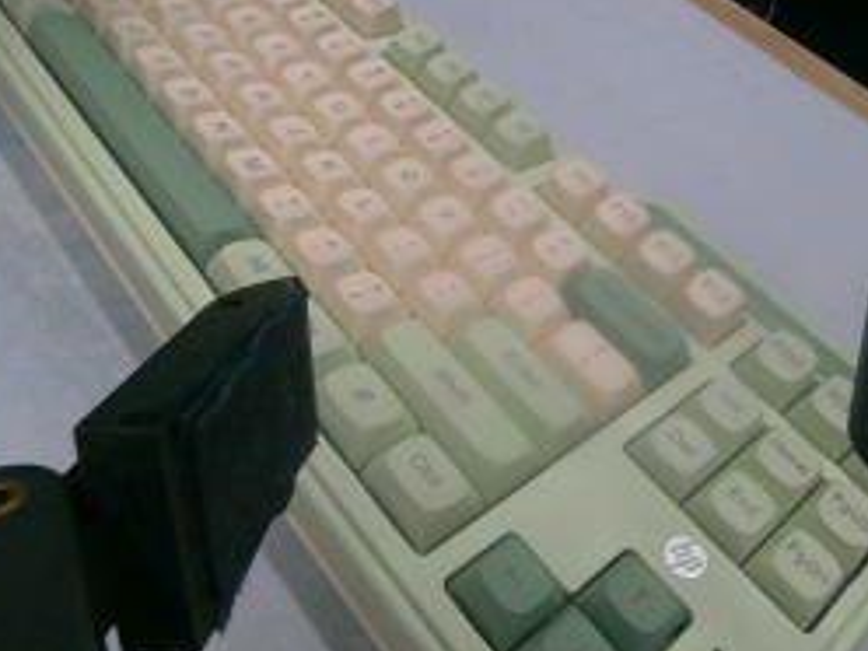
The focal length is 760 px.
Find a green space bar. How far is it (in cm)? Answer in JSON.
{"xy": [197, 211], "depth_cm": 19.8}
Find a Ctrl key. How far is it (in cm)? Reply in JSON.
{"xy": [418, 484], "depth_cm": 16.1}
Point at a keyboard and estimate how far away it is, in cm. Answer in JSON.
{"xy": [610, 537], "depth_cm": 17.1}
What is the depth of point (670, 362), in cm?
20.3
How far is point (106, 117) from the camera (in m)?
0.216
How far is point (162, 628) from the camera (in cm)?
6.8
